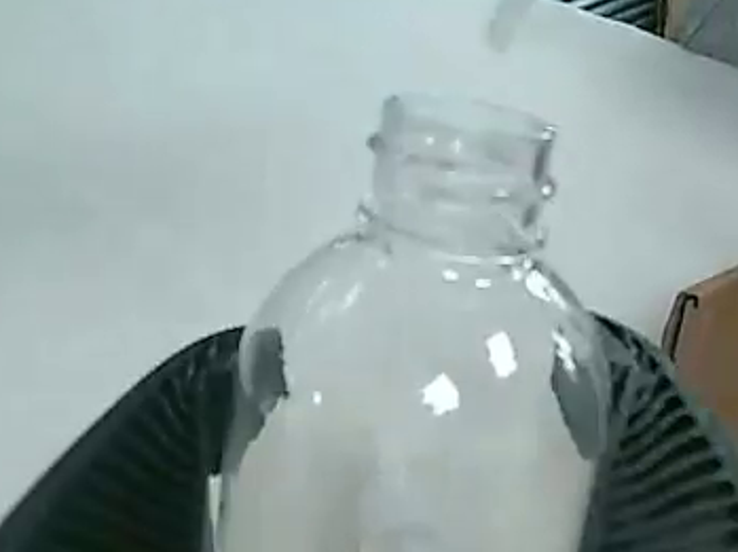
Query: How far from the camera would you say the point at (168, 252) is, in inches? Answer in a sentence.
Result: The point at (168, 252) has a depth from the camera of 14.1 inches.
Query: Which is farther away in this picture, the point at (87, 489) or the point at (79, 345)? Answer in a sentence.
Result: Of the point at (87, 489) and the point at (79, 345), the camera is farther from the point at (79, 345).
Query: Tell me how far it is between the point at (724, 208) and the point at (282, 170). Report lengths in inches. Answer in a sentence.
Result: The actual distance between the point at (724, 208) and the point at (282, 170) is close to 7.3 inches.
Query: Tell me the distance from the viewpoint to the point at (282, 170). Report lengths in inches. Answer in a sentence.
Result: From the viewpoint of this photo, the point at (282, 170) is 16.0 inches away.
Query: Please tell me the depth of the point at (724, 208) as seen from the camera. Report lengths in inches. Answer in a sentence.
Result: The distance from the camera to the point at (724, 208) is 15.3 inches.
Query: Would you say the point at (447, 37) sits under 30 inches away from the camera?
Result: Yes.
